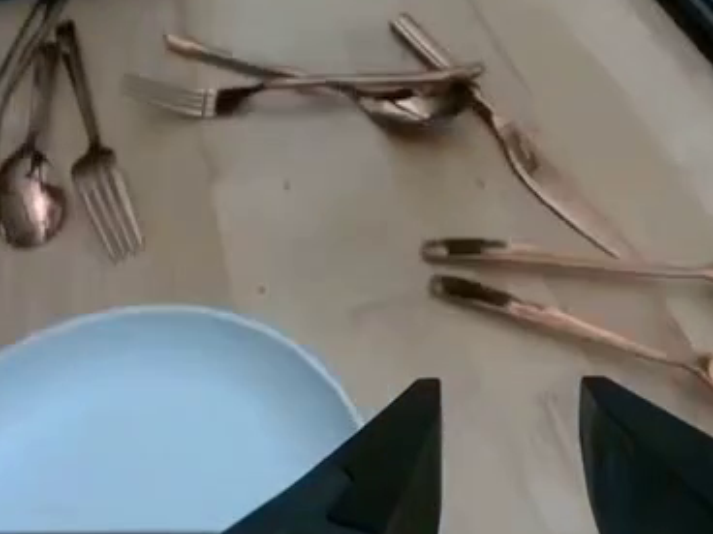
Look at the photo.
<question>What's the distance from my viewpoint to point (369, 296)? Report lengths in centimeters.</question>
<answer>29.6cm.</answer>
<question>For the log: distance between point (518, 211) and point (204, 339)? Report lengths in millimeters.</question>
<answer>About 162mm apart.</answer>
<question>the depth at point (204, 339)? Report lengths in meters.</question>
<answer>Somewhere near 0.272m.</answer>
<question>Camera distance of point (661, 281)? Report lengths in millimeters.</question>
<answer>That's 282mm.</answer>
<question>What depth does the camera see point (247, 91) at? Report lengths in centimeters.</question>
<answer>The depth is 38.2cm.</answer>
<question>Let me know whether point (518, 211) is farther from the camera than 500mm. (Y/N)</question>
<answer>N</answer>
